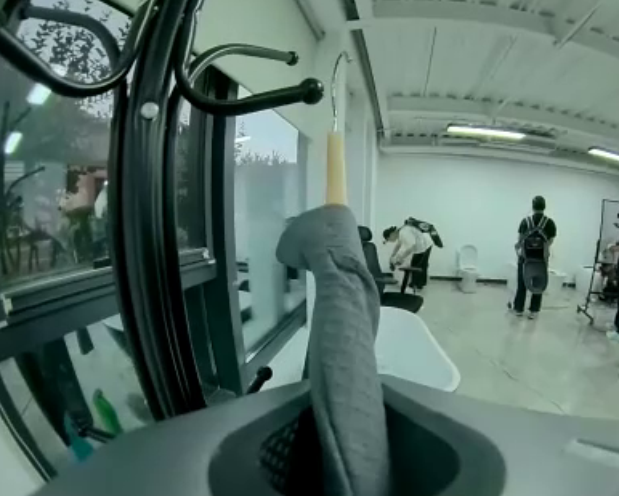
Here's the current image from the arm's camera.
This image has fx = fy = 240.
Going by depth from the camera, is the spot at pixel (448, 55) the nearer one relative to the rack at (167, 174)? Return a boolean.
False

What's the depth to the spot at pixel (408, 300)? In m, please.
About 2.18 m

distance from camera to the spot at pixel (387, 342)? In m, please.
About 1.53 m

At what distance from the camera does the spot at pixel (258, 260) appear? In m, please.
About 1.35 m

